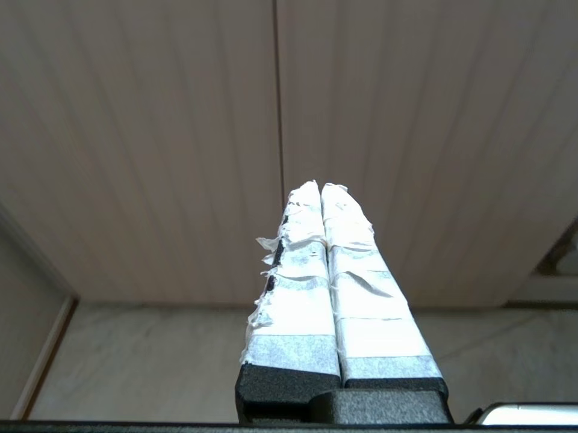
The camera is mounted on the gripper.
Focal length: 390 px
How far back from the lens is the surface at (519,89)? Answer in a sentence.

From the lens, the surface at (519,89) is about 0.405 meters away.

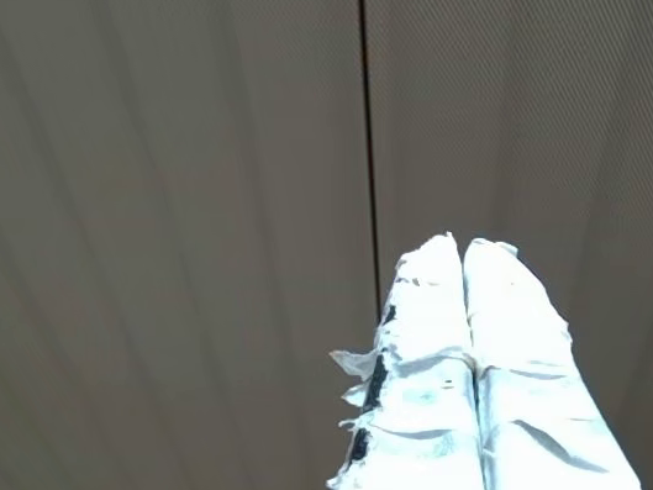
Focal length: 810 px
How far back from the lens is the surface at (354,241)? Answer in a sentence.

From the lens, the surface at (354,241) is about 0.393 meters away.

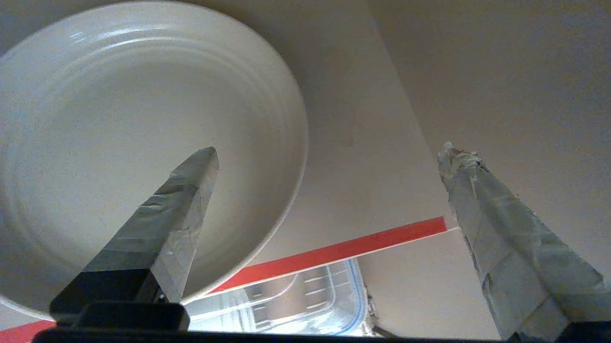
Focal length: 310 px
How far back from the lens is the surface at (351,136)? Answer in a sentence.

From the lens, the surface at (351,136) is about 0.221 meters away.

